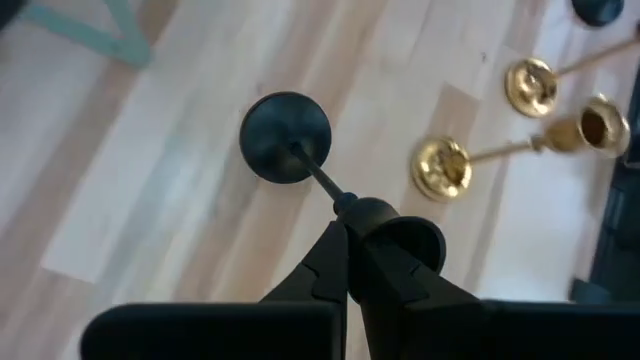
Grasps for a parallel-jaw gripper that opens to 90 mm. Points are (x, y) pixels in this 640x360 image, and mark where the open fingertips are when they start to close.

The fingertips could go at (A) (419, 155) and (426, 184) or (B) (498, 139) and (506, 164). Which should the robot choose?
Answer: B

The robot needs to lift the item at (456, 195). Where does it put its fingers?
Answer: [[490, 136], [498, 170]]

